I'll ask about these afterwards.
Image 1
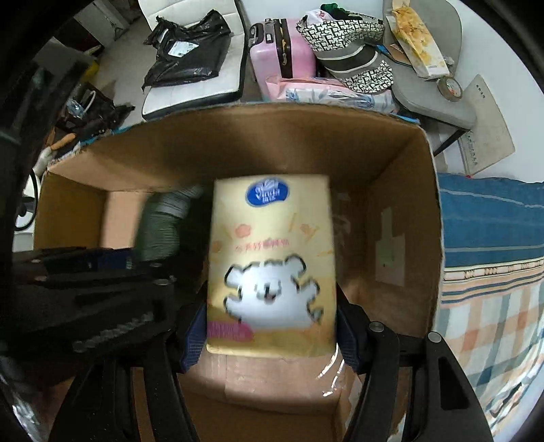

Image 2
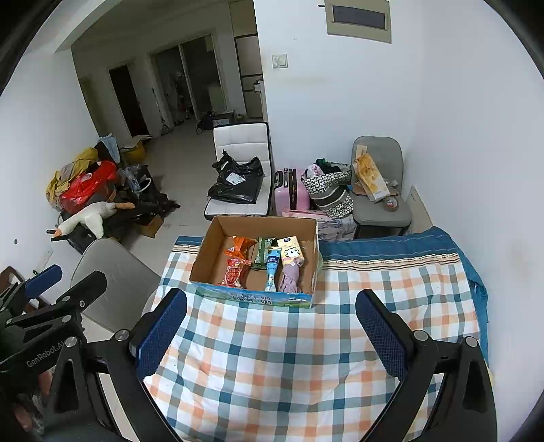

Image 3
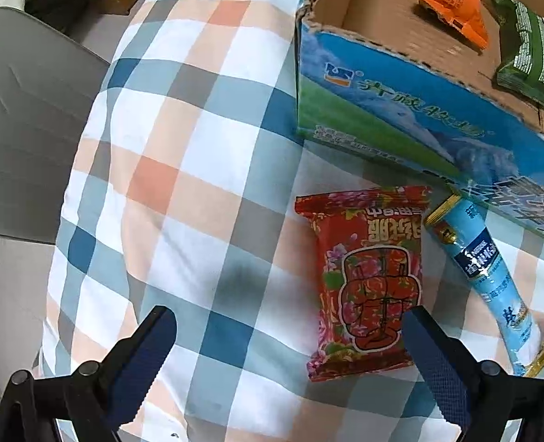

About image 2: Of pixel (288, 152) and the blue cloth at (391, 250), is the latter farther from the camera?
no
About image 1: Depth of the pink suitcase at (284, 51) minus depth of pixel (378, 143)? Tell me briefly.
Around 0.414 m, I think.
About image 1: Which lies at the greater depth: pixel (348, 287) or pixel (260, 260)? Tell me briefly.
Pixel (348, 287) sits farther back.
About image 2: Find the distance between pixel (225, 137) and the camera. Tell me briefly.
It's about 1.320 m away.
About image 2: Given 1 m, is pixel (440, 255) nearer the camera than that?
yes
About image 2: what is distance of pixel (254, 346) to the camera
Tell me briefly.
Estimated at 0.478 m.
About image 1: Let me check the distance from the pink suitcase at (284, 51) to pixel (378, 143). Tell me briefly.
roughly 0.660 m
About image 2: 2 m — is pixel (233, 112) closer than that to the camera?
no
